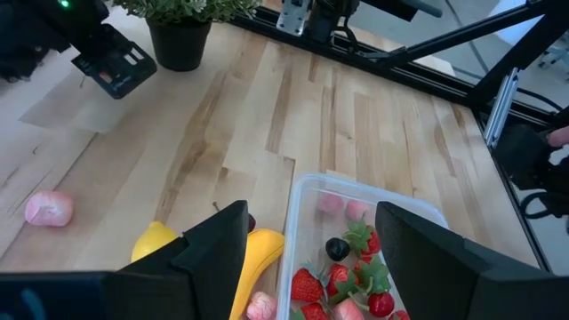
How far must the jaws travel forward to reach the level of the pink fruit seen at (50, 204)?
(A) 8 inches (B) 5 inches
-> (B)
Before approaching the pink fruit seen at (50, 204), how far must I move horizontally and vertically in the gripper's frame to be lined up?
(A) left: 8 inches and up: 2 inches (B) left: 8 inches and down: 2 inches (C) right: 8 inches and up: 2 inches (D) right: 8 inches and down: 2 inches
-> (B)
